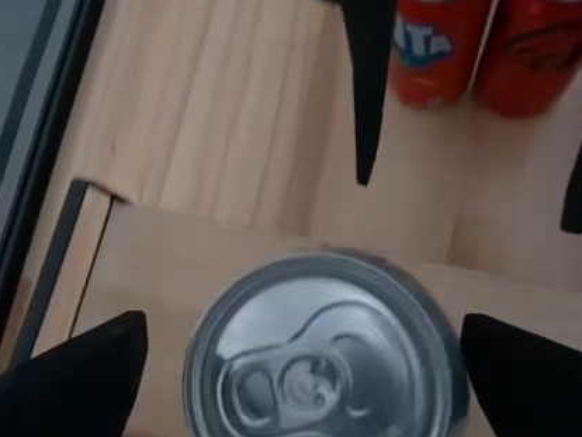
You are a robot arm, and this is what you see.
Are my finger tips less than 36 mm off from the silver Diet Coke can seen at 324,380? Yes
